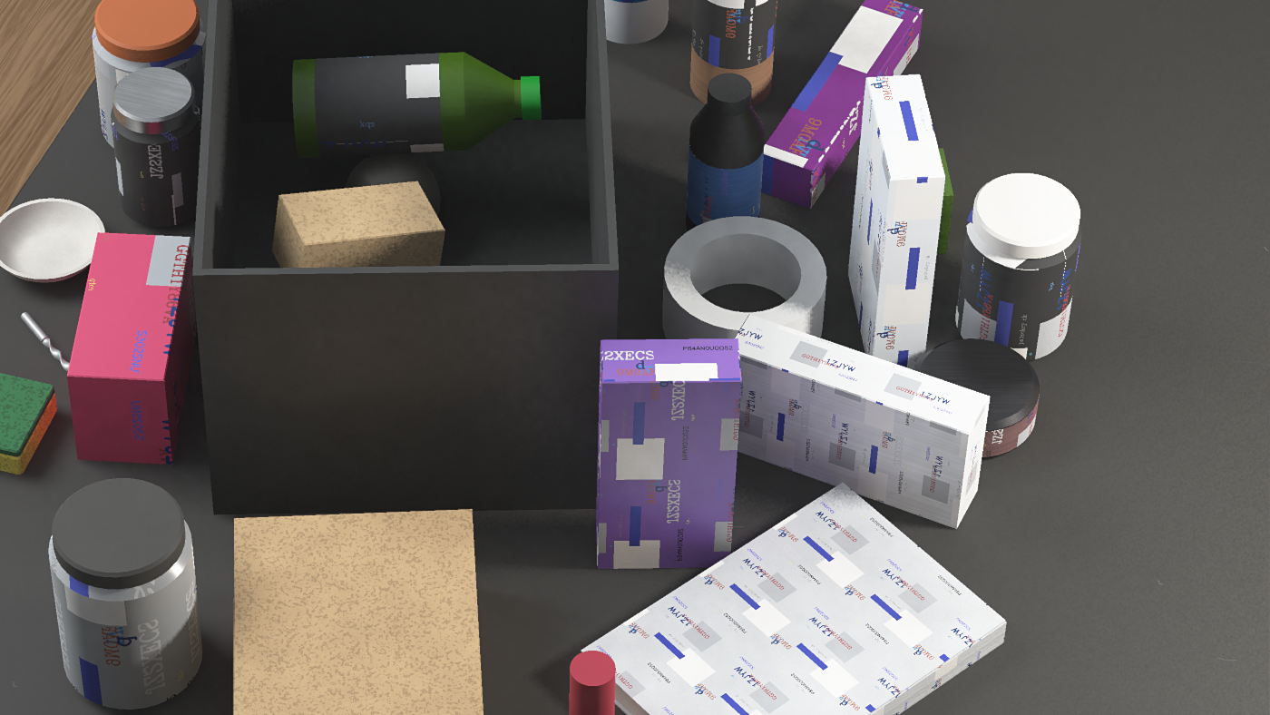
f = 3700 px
Operator: From this vantage point, how far off is the bowl at pixel (48, 239) (m)? Number only.
Robot: 2.58
Operator: Please compute the straight-line distance between the surface at (469, 598) and the jar at pixel (125, 593). (Unit: m) Number only.
Robot: 0.21
Operator: 3.5 m: is the jar at pixel (125, 593) farther than that from the camera? (Y/N)
Robot: N.
Operator: Camera-to-box at pixel (667, 452) range (m)? Number only.
Robot: 2.31
Operator: Roughly how far is the surface at (64, 112) from the bowl at pixel (48, 239) in the actual scene (m)? Number only.
Robot: 1.42
Operator: how far away is the surface at (953, 21) from the camera in this shot
(Unit: m) Number only.
Robot: 2.77
Operator: Along the viewing direction, how far away is the surface at (342, 361) (m)? Number only.
Robot: 2.31
Operator: Estimate how far from the lens the surface at (64, 112) is. (Unit: m) Number only.
Robot: 3.97
